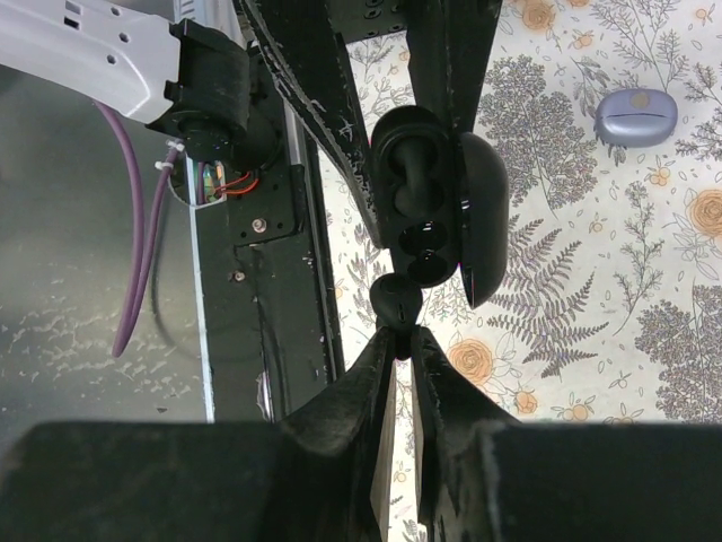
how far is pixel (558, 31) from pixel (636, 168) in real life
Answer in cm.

15.0 centimetres.

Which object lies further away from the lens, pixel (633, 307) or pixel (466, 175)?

Pixel (633, 307).

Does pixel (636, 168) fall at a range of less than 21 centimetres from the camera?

No.

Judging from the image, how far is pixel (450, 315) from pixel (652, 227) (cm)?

18.6 centimetres.

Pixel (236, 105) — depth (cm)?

39.3 centimetres.

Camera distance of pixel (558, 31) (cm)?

43.8 centimetres.

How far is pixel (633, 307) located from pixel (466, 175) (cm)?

32.3 centimetres.

